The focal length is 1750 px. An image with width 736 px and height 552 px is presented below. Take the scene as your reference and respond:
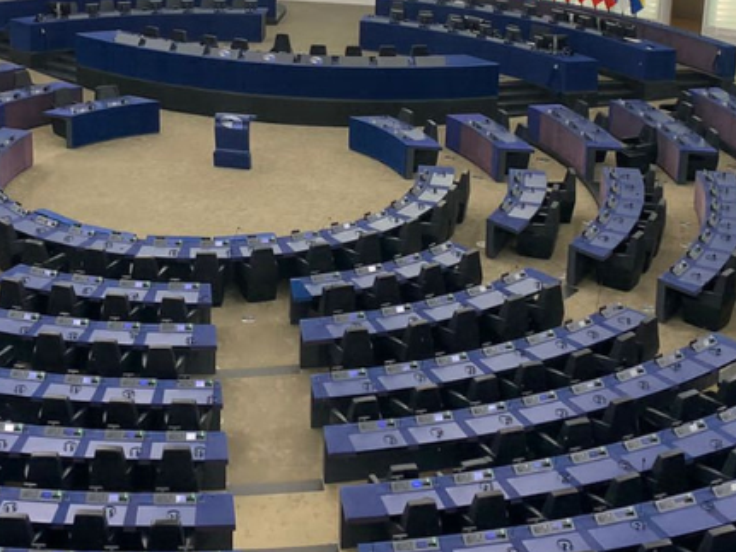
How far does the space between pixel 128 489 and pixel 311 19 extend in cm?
2435

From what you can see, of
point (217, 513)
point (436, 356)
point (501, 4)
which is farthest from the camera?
point (501, 4)

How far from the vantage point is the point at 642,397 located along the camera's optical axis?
67.4 feet

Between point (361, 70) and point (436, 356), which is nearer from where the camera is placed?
point (436, 356)

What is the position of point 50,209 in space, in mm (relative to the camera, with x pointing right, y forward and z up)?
(-5354, 29228, 1122)

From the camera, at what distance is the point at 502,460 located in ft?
64.2

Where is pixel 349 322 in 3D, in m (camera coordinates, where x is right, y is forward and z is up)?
(-0.25, 22.98, -0.60)

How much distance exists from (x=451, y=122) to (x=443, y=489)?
15.5m

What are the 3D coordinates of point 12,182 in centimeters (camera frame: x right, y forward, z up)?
(-623, 3035, 165)

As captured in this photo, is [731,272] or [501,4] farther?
[501,4]

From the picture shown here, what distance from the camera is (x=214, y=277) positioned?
997 inches

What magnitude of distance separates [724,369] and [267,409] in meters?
5.79

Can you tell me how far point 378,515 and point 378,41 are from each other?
814 inches

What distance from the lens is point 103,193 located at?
30.1 m

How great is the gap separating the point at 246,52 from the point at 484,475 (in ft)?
59.1

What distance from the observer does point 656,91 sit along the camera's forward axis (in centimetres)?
3610

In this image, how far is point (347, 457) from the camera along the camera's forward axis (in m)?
20.0

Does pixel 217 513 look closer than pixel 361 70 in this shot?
Yes

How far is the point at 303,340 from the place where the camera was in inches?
902

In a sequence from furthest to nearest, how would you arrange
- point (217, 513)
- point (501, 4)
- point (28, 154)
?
point (501, 4) > point (28, 154) > point (217, 513)

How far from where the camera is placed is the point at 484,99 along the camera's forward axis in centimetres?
3457

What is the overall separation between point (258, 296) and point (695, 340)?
646 centimetres

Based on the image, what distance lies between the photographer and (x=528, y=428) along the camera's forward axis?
19.8 metres
